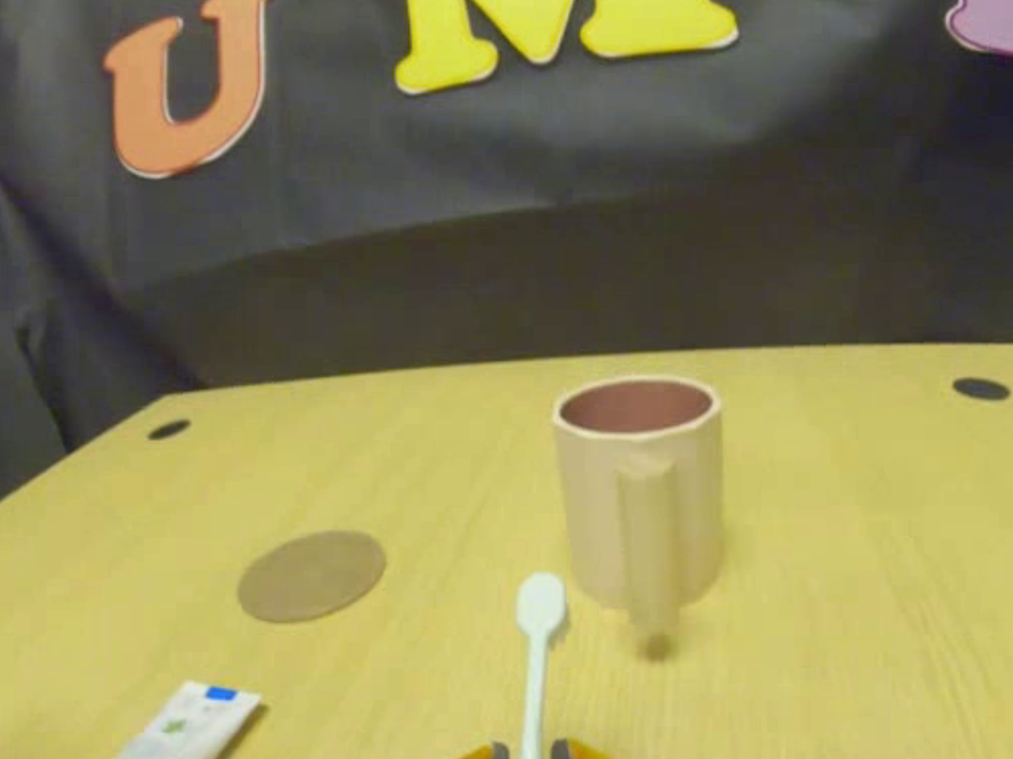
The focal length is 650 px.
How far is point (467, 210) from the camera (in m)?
0.61
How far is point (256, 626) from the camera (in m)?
0.31
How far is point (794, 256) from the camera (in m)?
0.57
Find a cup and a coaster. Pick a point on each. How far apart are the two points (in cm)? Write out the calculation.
Cup: at (628, 534), depth ~ 23.5 cm
Coaster: at (313, 575), depth ~ 34.8 cm
Difference in the image plane ~ 16.5 cm
Depth difference = 34.8 - 23.5 = 11.3 cm
Straight-line distance = sqrt(difference in the image plane**2 + depth difference**2) = sqrt(16.5**2 + 11.3**2) = 20.0 cm
